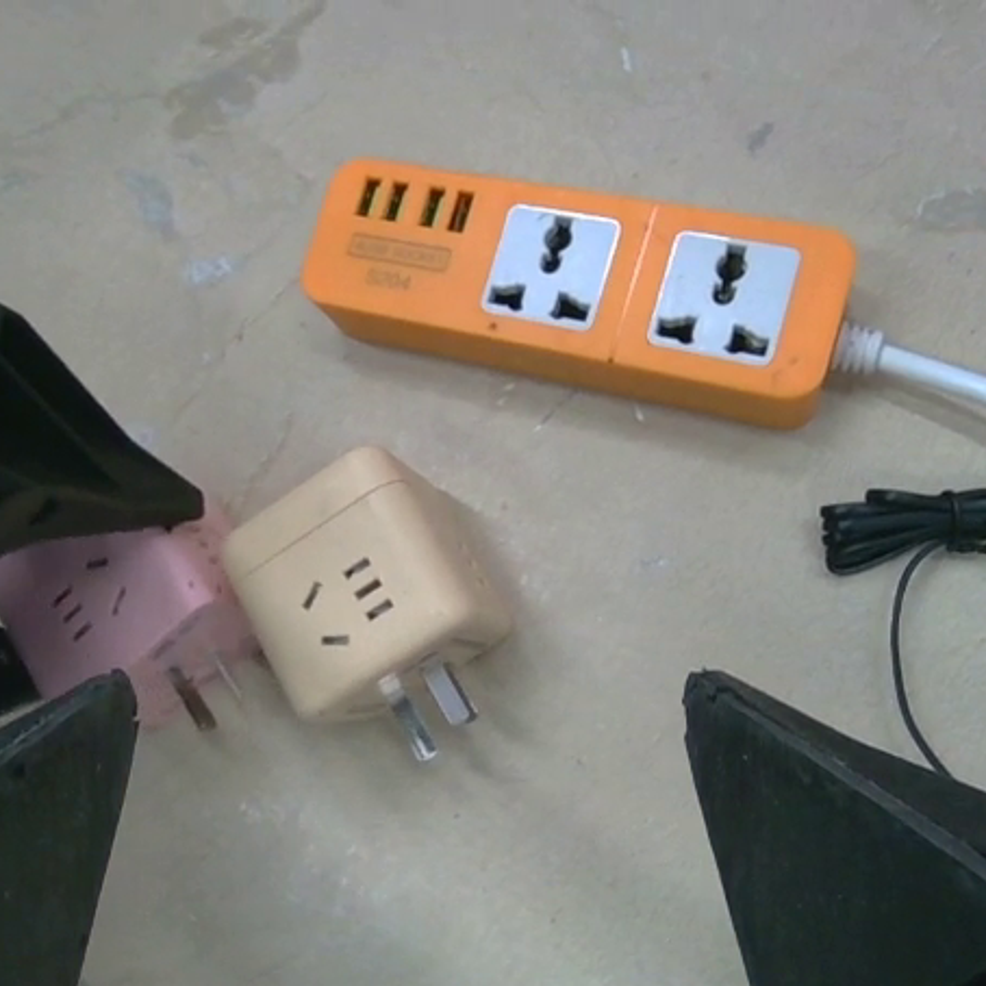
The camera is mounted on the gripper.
- To drag a cursor across this photo from the beige cube adapter to the pink plug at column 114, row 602, which way would you move the mouse, right or left?
- left
- If you push the orange socket strip sideways from its left side, as seen from the camera, does it move toward the gripper or away from the gripper?
- away from the gripper
- If your gaze crosses the photo side to side and lands on the orange socket strip earlier than the pink plug, which edge is it heading toward, left or right?
- left
